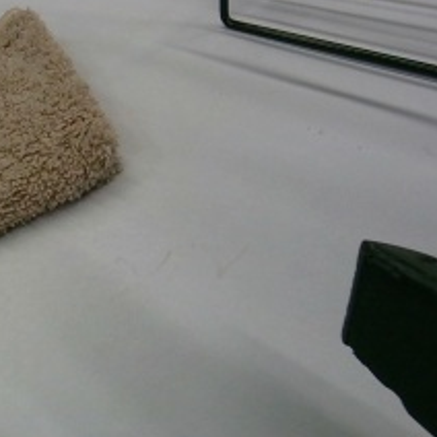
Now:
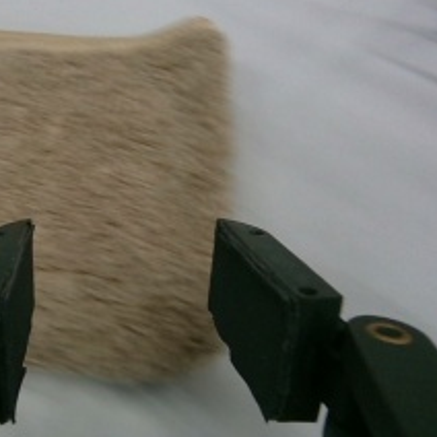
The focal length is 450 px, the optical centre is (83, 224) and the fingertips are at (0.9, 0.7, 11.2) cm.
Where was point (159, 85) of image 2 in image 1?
[6, 53]
